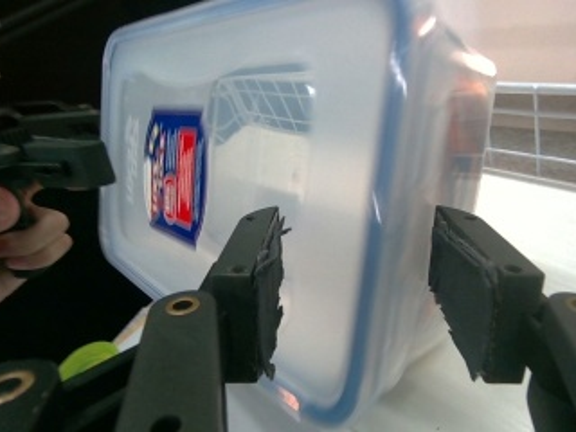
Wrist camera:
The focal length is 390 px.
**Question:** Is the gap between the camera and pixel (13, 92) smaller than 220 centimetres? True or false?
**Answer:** True.

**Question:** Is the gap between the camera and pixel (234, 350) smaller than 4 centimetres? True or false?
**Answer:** False.

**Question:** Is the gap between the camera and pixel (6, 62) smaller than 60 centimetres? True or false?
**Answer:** False.

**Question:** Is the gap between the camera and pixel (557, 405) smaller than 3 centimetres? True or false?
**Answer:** False.

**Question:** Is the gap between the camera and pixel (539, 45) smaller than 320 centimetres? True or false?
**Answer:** True.

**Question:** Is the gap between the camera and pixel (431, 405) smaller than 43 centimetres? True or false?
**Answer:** True.

